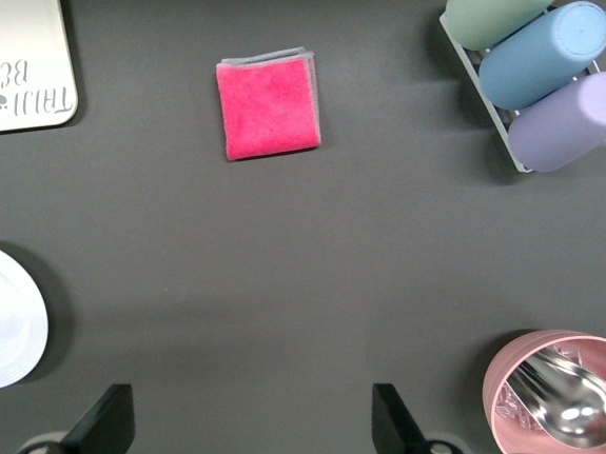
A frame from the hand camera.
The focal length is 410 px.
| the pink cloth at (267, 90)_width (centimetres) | 11.7 |
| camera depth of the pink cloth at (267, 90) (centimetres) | 50.6 |
